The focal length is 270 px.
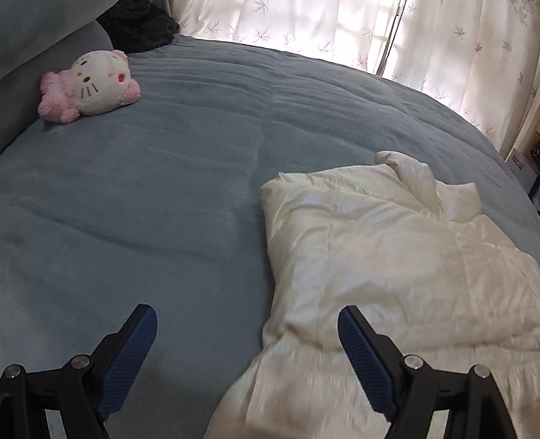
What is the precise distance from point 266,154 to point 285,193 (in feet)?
0.57

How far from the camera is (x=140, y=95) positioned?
56.5cm

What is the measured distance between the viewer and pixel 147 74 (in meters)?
0.67

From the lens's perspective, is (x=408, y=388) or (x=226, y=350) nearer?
(x=408, y=388)

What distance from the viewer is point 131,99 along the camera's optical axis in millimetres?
523

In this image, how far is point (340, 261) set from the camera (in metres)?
0.24

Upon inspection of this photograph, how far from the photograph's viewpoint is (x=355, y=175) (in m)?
0.40

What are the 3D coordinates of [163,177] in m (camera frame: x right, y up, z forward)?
(-0.155, 0.063, 0.369)

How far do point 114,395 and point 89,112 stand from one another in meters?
0.64

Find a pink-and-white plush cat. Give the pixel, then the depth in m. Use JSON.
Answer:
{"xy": [90, 87], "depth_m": 0.452}

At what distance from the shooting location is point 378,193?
38.2cm

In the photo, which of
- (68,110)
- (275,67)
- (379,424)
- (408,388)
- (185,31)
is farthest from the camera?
(185,31)

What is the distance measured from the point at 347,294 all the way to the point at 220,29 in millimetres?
1500

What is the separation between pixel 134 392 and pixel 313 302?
17.7 centimetres

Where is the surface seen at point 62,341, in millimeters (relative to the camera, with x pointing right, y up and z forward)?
(-201, -117, 181)

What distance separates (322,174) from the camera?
0.39m

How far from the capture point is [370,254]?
0.25 metres

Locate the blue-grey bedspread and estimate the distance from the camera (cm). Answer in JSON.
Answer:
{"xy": [125, 219], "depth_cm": 30.2}

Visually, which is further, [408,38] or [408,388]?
[408,38]
